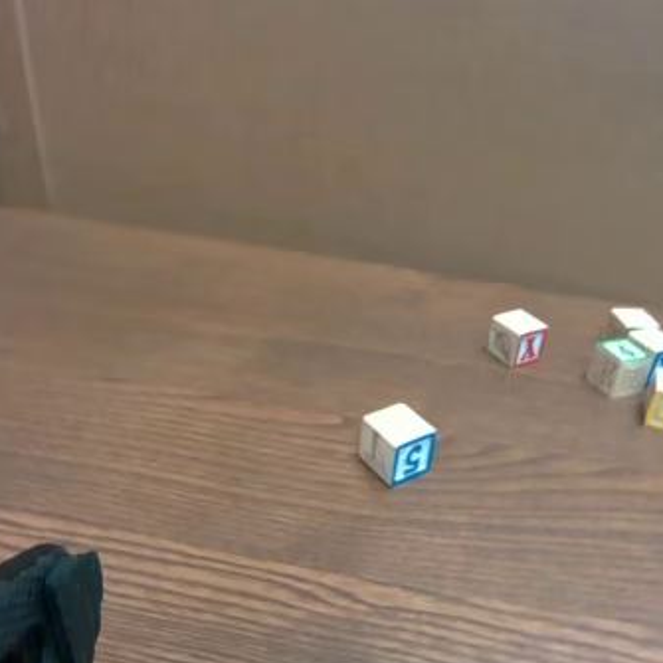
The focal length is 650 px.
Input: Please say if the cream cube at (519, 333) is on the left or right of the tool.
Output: right
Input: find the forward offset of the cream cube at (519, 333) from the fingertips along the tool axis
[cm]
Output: 35.7
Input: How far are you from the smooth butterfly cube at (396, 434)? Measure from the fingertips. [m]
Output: 0.254
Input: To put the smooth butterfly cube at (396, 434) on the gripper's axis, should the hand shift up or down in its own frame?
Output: down
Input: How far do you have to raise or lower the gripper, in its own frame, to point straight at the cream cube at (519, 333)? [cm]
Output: down 11.9
